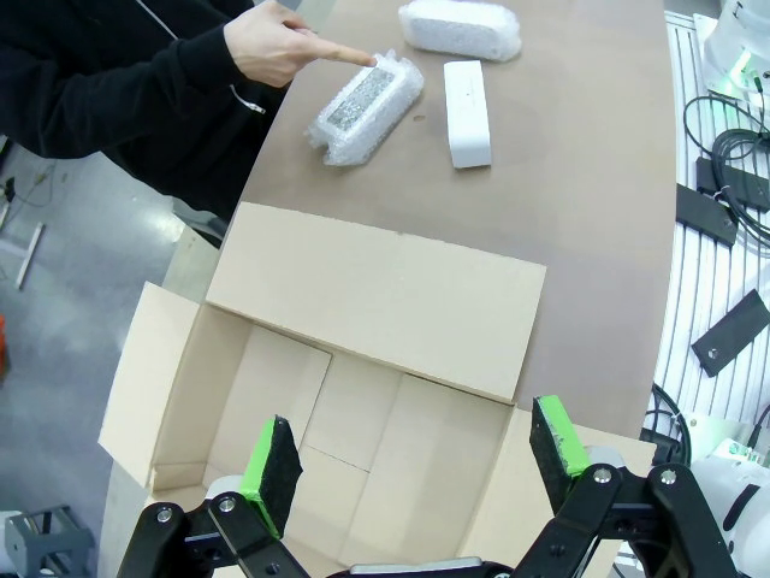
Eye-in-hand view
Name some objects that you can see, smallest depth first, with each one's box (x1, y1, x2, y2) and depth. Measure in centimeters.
- open cardboard box: [100, 204, 551, 576]; 38.9 cm
- white rectangular box: [444, 60, 492, 169]; 46.9 cm
- black rectangular plate: [692, 290, 770, 377]; 49.6 cm
- bubble-wrapped package: [399, 0, 522, 61]; 50.4 cm
- black rectangular plate: [697, 158, 770, 212]; 52.4 cm
- bubble-wrapped package: [308, 51, 424, 166]; 53.9 cm
- black rectangular plate: [676, 184, 736, 247]; 55.3 cm
- gray metal bracket: [0, 204, 45, 290]; 231.5 cm

